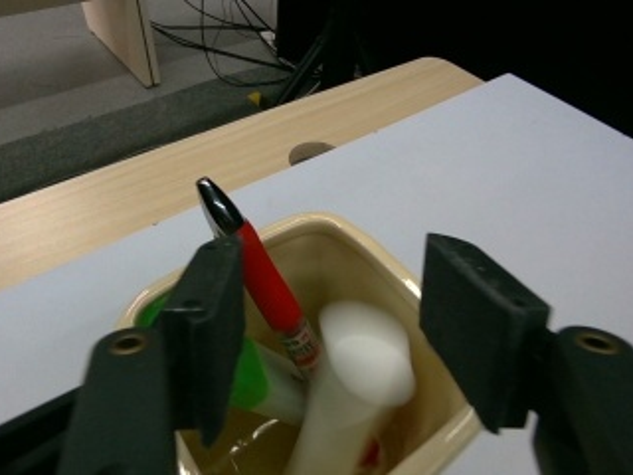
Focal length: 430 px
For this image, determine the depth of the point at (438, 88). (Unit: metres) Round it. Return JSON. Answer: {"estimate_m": 0.47}
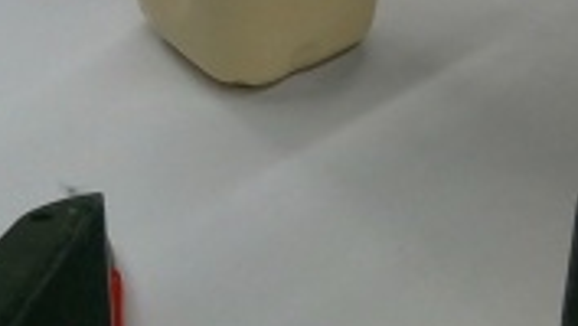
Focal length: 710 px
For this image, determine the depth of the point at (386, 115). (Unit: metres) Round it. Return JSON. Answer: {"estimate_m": 0.28}
